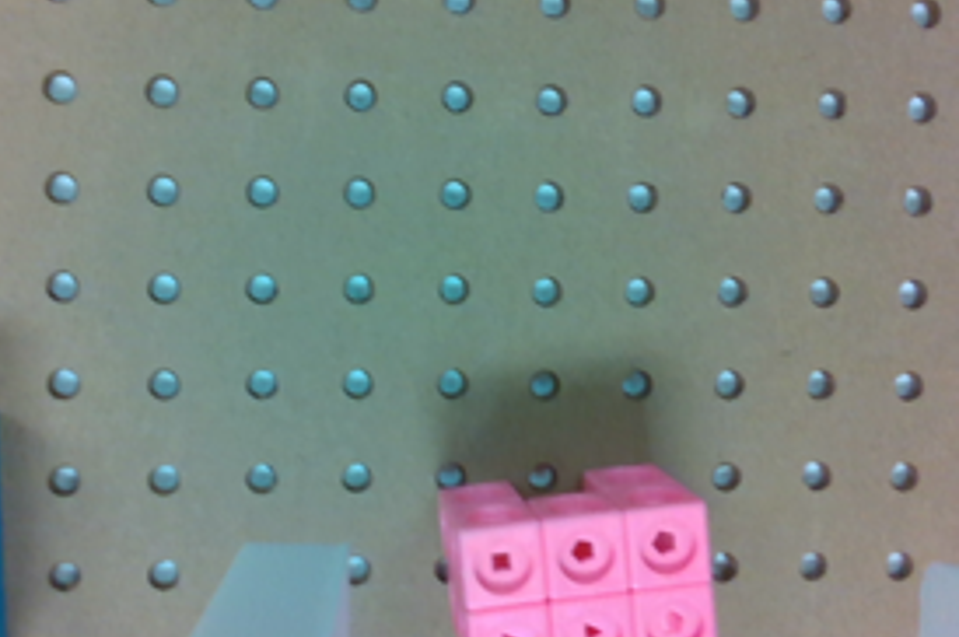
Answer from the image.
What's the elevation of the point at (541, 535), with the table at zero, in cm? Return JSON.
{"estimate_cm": 3.7}
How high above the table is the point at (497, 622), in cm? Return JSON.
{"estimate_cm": 3.7}
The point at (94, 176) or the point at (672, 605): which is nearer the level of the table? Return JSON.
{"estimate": "point at (94, 176)"}
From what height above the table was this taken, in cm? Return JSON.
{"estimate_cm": 26.5}
